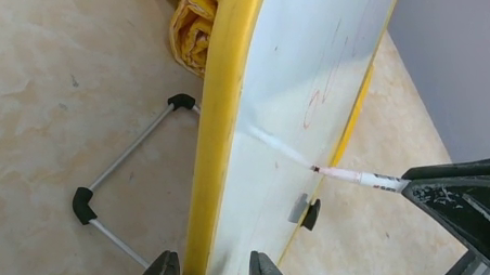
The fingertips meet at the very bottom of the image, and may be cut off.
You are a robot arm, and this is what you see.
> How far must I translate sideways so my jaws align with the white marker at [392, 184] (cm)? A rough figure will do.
12 centimetres right.
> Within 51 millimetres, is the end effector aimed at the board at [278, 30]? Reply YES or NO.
NO.
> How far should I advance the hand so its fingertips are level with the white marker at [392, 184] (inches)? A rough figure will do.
5 inches.
